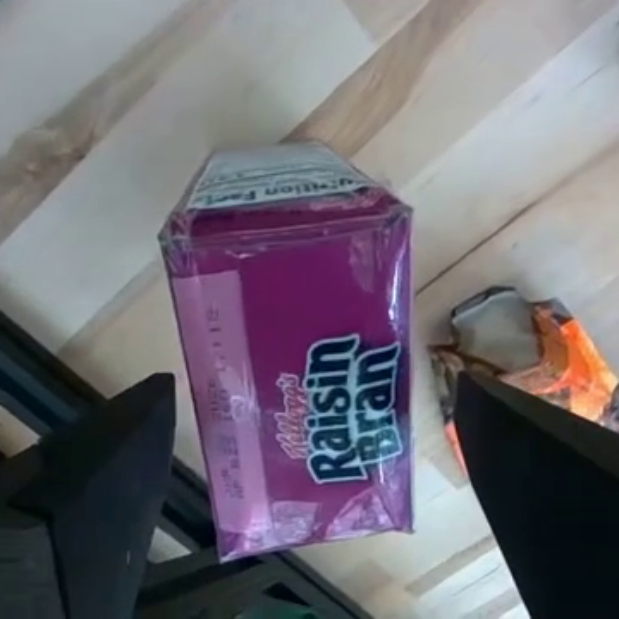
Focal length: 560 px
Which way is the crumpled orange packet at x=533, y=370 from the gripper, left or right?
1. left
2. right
2

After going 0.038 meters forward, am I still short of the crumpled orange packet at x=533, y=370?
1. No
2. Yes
2

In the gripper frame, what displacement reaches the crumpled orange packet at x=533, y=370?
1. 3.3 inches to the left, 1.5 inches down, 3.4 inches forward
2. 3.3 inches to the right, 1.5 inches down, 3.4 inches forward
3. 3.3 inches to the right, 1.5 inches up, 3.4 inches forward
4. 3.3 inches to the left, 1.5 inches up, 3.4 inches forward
2

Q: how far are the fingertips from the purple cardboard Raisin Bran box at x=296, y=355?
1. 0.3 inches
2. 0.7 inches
2

